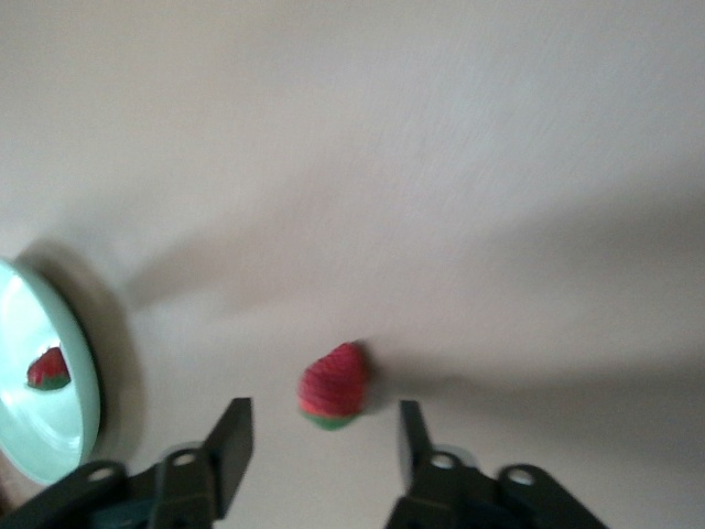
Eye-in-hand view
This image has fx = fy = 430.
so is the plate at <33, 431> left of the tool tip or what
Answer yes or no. Yes.
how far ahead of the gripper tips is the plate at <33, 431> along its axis Around 208 mm.
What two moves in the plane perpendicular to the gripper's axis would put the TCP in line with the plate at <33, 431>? Left: 278 mm, down: 114 mm.
